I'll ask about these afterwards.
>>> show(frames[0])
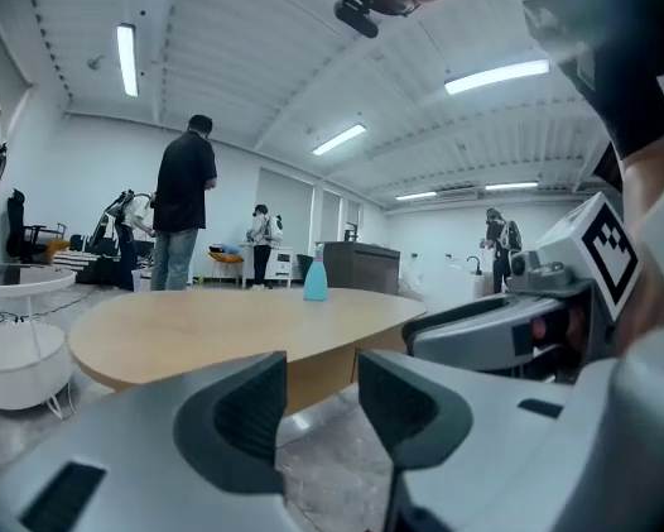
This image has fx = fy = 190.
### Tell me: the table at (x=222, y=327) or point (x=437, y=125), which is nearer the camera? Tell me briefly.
the table at (x=222, y=327)

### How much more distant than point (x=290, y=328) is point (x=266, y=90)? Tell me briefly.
1.62 m, approximately.

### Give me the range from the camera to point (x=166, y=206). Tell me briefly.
Estimated at 0.97 m.

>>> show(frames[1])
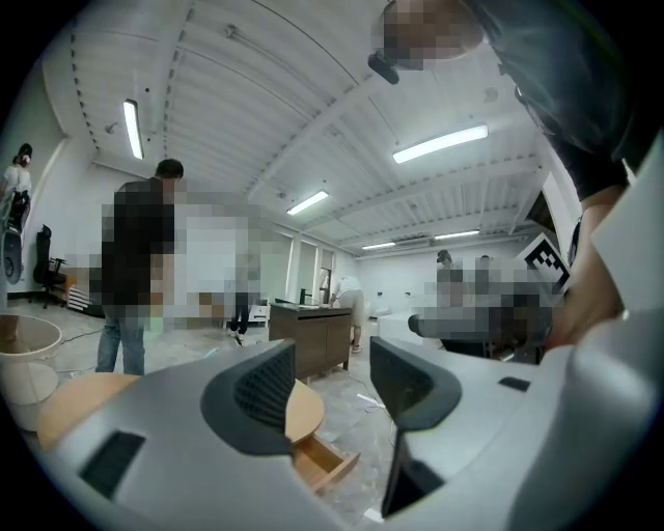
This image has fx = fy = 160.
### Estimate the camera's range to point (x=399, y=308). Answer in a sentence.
I'd say 4.89 m.

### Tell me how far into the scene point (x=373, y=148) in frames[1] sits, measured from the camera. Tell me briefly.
1.87 m or so.

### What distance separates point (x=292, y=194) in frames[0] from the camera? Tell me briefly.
Approximately 4.27 m.

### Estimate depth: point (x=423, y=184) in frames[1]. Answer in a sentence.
The depth is 2.34 m.

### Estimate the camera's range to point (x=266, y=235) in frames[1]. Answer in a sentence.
The camera is 4.07 m from point (x=266, y=235) in frames[1].

